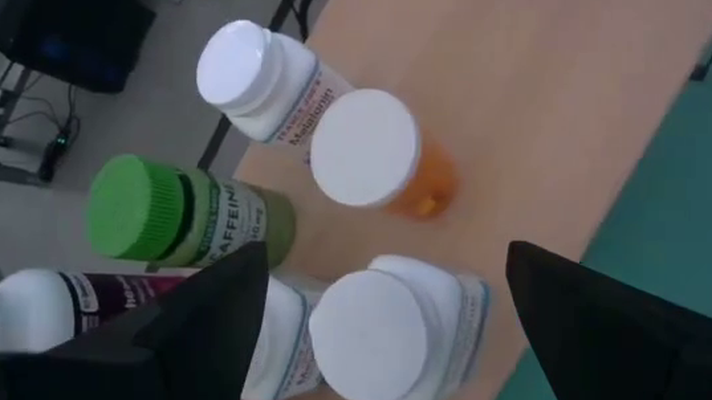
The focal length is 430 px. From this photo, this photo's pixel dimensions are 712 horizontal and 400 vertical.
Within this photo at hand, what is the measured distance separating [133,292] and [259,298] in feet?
0.482

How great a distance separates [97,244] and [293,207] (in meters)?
0.104

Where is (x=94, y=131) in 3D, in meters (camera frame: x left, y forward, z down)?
(1.325, 2.134, -0.347)

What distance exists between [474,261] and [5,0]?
222.6cm

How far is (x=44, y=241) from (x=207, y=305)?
2.646 m

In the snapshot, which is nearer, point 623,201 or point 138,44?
point 623,201

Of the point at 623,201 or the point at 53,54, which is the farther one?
the point at 53,54

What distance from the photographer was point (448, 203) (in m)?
0.207

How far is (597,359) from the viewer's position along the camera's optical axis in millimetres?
75

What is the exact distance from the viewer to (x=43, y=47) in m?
1.789

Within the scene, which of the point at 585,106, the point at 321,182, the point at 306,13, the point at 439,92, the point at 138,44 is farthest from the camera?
the point at 138,44

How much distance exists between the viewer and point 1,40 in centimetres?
170.6

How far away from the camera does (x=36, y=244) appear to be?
2213mm

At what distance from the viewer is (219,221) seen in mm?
193

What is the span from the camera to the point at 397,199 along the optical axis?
0.172 meters

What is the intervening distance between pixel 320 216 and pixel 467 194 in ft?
0.267

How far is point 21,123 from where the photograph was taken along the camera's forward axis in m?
2.454

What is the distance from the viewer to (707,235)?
0.900 ft

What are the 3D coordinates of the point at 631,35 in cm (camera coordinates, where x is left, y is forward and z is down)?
(-11.8, 18.2, -7.1)

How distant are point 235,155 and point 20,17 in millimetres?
1062

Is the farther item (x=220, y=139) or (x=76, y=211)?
(x=76, y=211)

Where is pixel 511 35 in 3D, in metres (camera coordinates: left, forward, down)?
(-0.076, 0.207, -0.080)

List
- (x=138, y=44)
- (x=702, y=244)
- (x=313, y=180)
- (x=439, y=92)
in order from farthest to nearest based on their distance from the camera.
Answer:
(x=138, y=44), (x=702, y=244), (x=313, y=180), (x=439, y=92)
